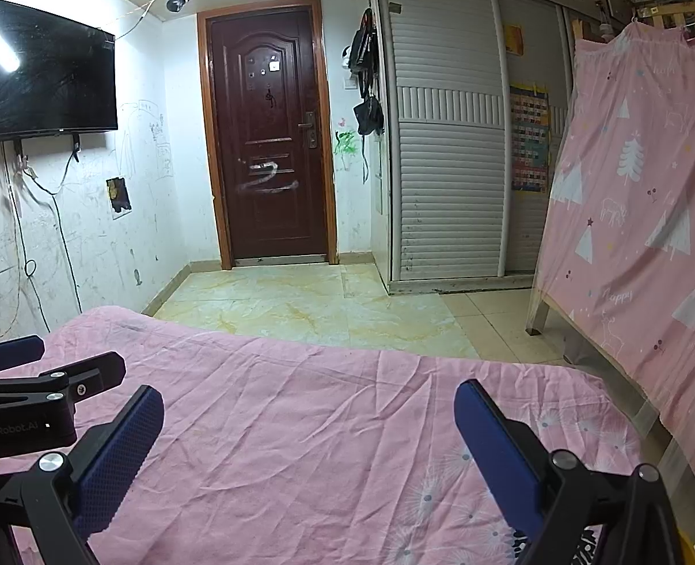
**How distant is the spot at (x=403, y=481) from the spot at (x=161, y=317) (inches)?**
~82 inches

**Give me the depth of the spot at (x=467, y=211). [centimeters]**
~201 centimeters

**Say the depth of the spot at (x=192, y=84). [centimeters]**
~208 centimeters

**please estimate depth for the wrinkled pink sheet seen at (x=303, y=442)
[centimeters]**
~21 centimeters

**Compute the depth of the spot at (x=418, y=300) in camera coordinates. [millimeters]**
~2086 millimeters

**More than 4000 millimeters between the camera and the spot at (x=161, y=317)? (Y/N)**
N

